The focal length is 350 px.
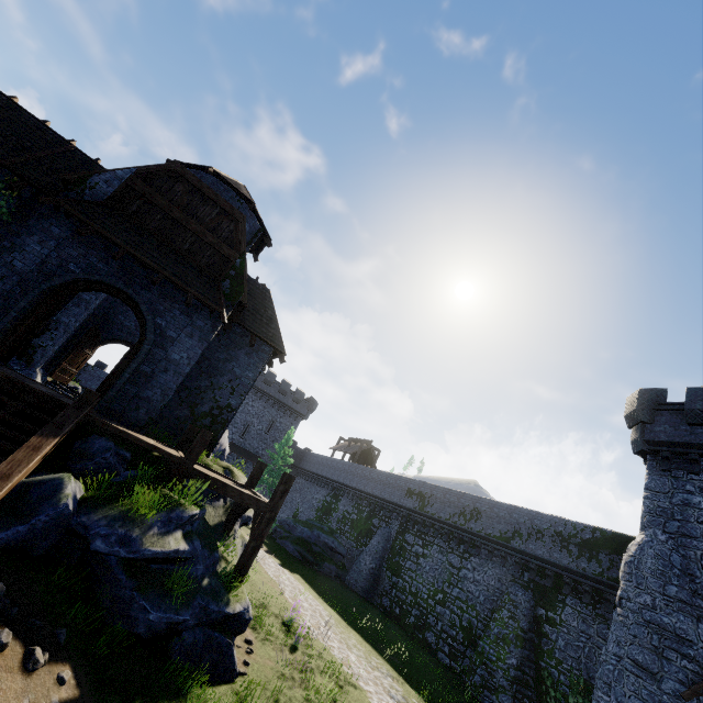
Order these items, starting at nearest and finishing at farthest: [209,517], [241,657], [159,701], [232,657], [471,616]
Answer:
[159,701] < [232,657] < [241,657] < [209,517] < [471,616]

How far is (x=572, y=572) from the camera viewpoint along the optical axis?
62.9 ft

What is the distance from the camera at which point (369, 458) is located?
151 ft

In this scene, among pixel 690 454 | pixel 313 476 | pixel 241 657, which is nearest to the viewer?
pixel 241 657

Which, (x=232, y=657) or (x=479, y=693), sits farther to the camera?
(x=479, y=693)

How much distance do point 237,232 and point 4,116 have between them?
10.2 meters

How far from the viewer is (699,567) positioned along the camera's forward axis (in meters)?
13.9

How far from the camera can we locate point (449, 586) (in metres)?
24.6

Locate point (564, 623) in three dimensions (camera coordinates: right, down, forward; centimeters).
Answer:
(1123, 1437, 1858)

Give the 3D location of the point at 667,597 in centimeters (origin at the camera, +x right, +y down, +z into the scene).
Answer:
(1237, 961, 1377)

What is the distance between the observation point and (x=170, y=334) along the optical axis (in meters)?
12.5

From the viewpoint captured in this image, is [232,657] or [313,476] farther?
[313,476]

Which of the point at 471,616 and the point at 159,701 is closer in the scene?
the point at 159,701

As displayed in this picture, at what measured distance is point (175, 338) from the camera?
41.3 feet

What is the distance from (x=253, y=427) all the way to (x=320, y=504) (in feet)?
44.9

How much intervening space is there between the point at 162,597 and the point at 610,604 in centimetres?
2098

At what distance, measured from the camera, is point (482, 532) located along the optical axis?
24.4 metres

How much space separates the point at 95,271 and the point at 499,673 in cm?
2591

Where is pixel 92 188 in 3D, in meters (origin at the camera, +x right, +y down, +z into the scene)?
(-8.75, -5.51, 11.88)

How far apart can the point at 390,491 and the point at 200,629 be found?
2754 cm

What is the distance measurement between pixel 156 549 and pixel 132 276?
355 inches

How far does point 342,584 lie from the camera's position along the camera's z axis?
28672mm

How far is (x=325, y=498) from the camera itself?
42969 mm
